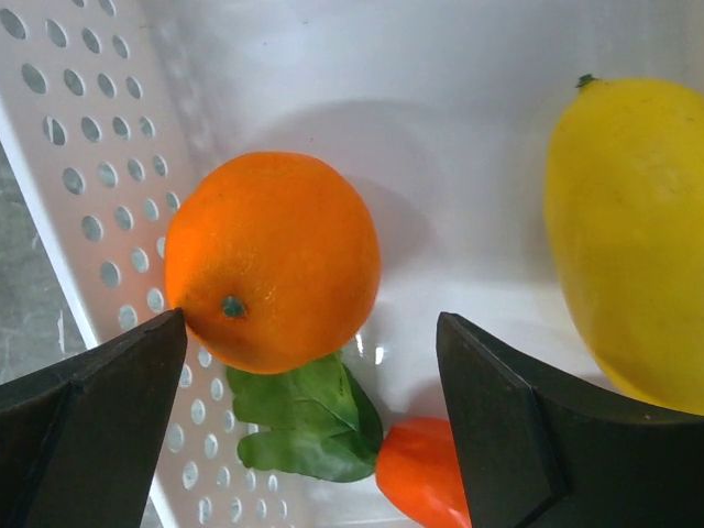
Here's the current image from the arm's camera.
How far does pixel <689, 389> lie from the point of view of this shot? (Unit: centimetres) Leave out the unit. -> 14.2
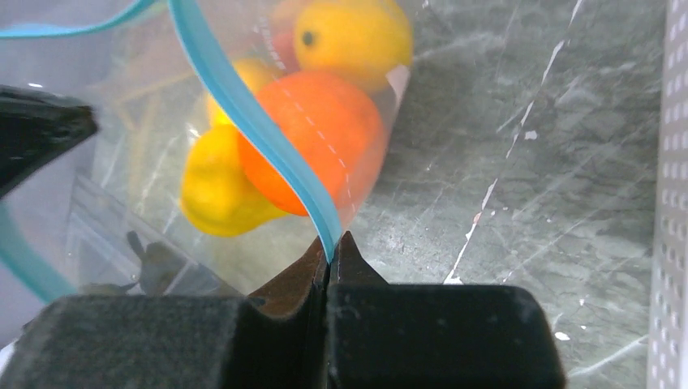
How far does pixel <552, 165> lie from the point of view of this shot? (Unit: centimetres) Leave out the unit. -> 23.9
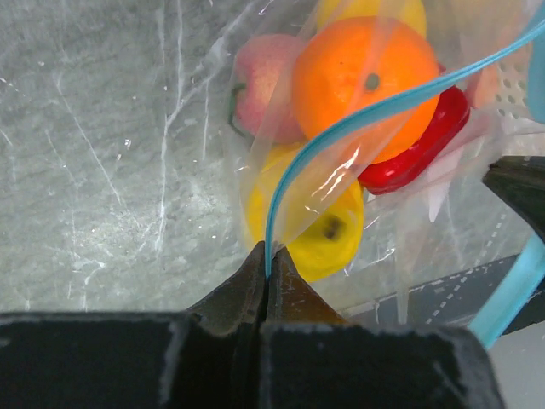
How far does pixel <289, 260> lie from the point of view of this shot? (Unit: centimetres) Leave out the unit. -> 12.1
